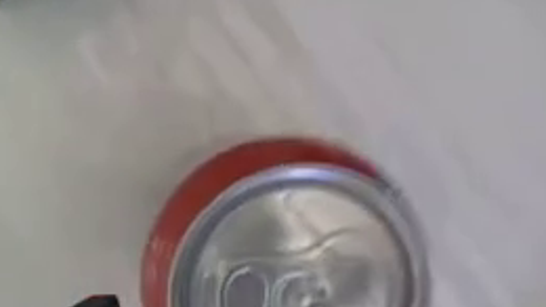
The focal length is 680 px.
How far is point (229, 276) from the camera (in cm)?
13.9
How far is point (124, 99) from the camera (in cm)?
24.9
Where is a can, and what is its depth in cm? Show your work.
Pixel: (286, 263)
Opposite edges: (141, 280), (427, 280)
Apparent size = 427 - 141 = 286 px
True size ≈ 6.1 cm
Depth = focal length · true size / apparent size = 680 · 6.1 / 286 = 14.5 cm
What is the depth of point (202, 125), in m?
0.255
